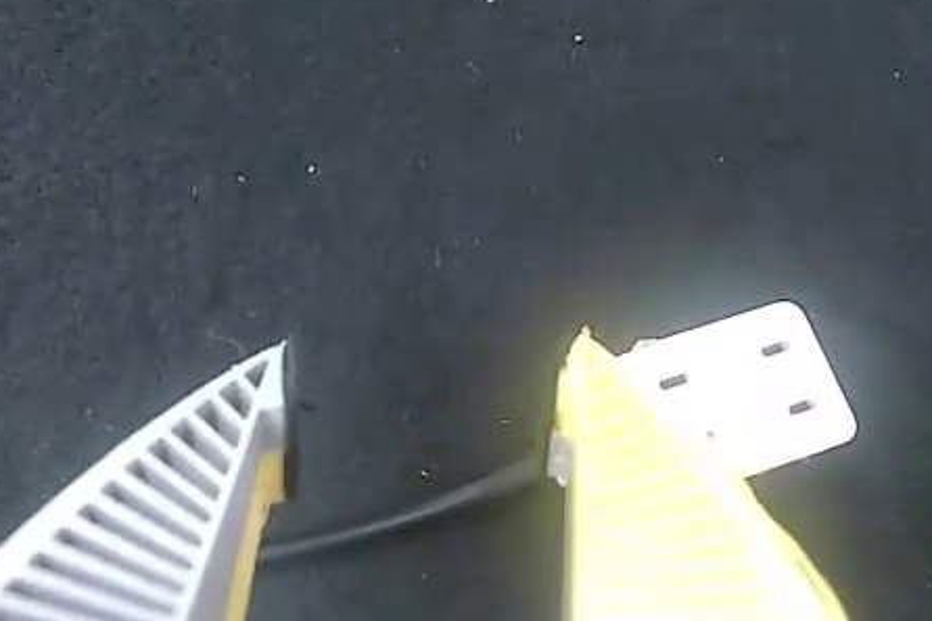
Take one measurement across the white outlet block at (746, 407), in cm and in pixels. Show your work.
Actual size ≈ 2.9 cm
Endpoints: (718, 321), (767, 468)
Size in pixels = √((767 - 718)² + (468 - 321)²) = 155 px
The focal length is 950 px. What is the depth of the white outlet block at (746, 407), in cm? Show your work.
Depth = focal length × actual size / size in pixels = 950 × 2.9 / 155 = 17.8 cm
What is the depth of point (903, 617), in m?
0.185
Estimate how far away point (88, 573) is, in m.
0.084
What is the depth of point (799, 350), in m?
0.186
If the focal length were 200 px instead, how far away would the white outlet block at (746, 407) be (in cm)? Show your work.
Depth = focal length × actual size / size in pixels = 200 × 2.9 / 155 = 3.7 cm
